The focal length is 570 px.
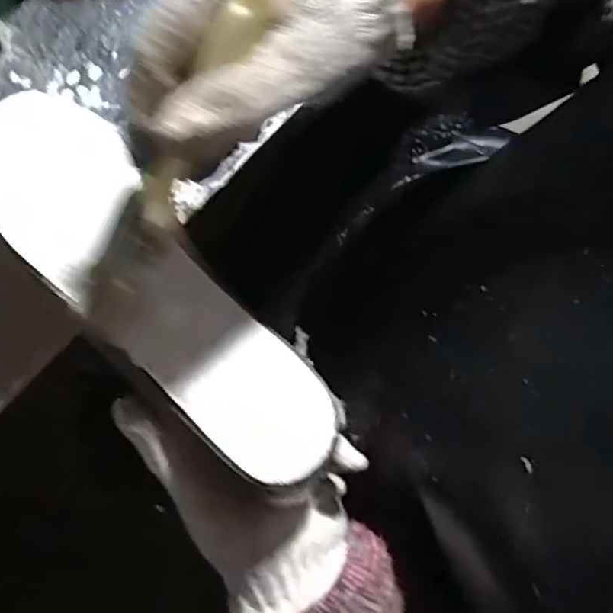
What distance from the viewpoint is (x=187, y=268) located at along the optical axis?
0.924ft

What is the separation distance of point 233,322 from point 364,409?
0.137m

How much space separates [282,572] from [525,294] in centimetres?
17.3

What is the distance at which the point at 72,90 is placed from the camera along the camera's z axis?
36.8cm

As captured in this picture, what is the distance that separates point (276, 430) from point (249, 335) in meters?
0.043

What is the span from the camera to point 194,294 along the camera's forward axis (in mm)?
277

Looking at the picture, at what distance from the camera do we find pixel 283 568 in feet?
1.015

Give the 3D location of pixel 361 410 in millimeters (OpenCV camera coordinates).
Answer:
(30, 58, 390)

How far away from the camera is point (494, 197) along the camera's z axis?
302 millimetres

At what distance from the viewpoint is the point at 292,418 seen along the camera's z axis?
27.2cm

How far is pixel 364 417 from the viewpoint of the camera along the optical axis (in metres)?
0.385

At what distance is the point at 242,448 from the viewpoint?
0.861 feet

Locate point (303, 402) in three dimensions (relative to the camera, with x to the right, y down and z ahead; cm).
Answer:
(-0.4, 3.9, 27.5)

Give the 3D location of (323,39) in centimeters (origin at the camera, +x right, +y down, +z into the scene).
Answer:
(0.6, -9.4, 18.8)

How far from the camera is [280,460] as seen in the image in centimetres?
26.4
